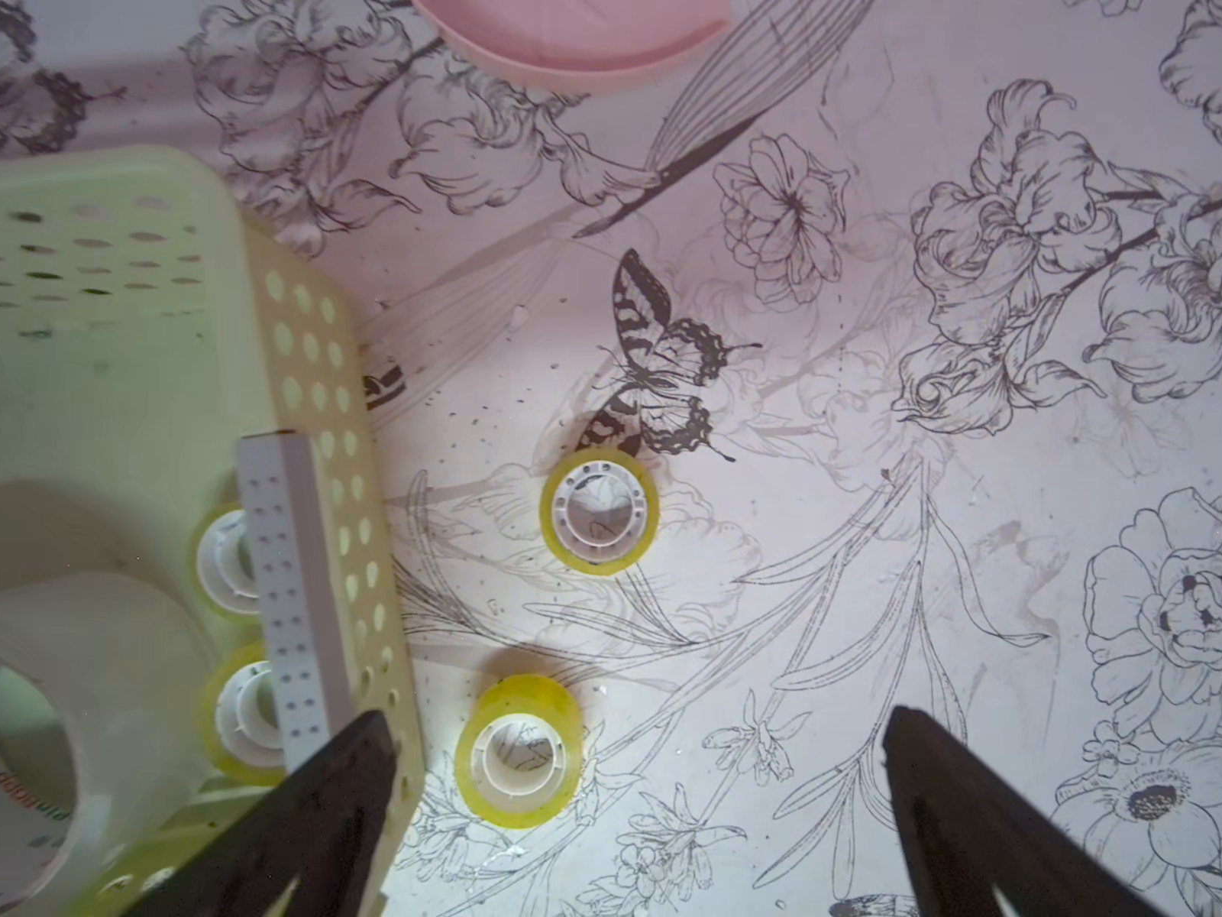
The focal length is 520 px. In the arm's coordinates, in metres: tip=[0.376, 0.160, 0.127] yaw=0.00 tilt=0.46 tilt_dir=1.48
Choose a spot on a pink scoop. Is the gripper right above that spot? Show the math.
Pink scoop: at (567, 46)
Where the gripper would land: (631, 581)
Offset right in the image ≈ -0.027 m
Offset up in the image ≈ 0.198 m
Image right, in the arm's axes = (cos(yaw), sin(yaw)) = (cos(0.00), sin(0.00)) = (1.000, 0.000)
Image up, in the arm's axes = (-sin(yaw), cos(yaw)) = (0.000, 1.000)
Move = offset right * image right + offset up * image up = -0.027 * (1.000, 0.000) + 0.198 * (0.000, 1.000) = (-0.027, 0.198) m
Goal = tip + move = (0.376, 0.160) + (-0.027, 0.198) = (0.349, 0.358) m
Distance to move = sqrt((-0.027)^2 + 0.198^2) = 0.200 m
Lined up (within 0.02 m)? 0.200 >= 0.02, so no
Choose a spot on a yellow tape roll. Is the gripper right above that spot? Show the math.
Yellow tape roll: at (521, 746)
Where the gripper would land: (631, 581)
Offset right in the image ≈ -0.045 m
Offset up in the image ≈ -0.064 m
Image right, in the arm's axes = (cos(yaw), sin(yaw)) = (cos(0.00), sin(0.00)) = (1.000, 0.000)
Image up, in the arm's axes = (-sin(yaw), cos(yaw)) = (0.000, 1.000)
Move = offset right * image right + offset up * image up = -0.045 * (1.000, 0.000) + (-0.064) * (0.000, 1.000) = (-0.045, -0.064) m
Goal = tip + move = (0.376, 0.160) + (-0.045, -0.064) = (0.331, 0.096) m
Distance to move = sqrt((-0.045)^2 + (-0.064)^2) = 0.078 m
Lined up (within 0.02 m)? 0.078 >= 0.02, so no
